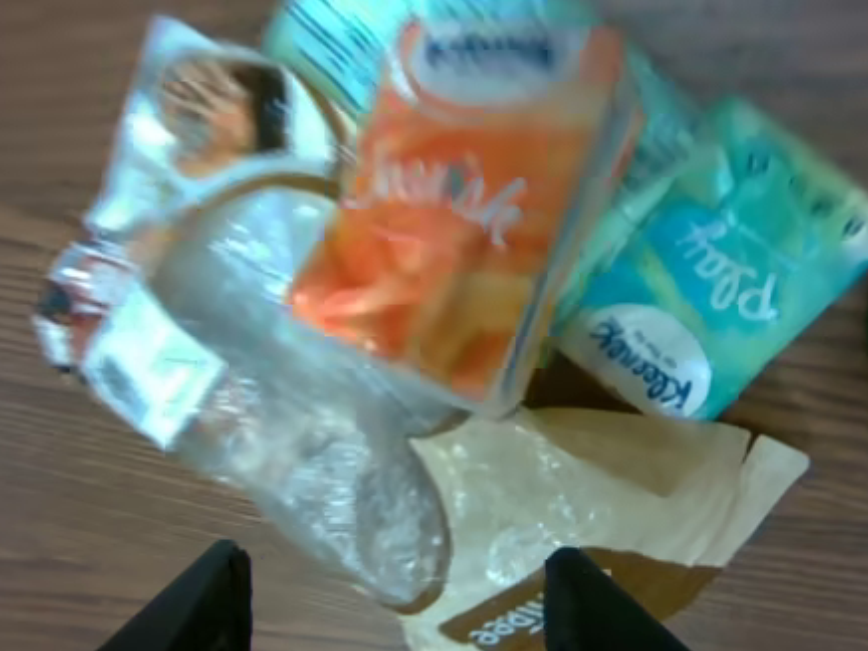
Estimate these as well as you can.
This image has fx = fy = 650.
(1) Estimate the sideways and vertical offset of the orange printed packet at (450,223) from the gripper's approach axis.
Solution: Right: 7 mm and up: 40 mm
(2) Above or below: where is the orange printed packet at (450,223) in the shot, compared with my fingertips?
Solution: Above
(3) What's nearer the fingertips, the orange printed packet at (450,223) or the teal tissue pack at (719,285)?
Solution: The orange printed packet
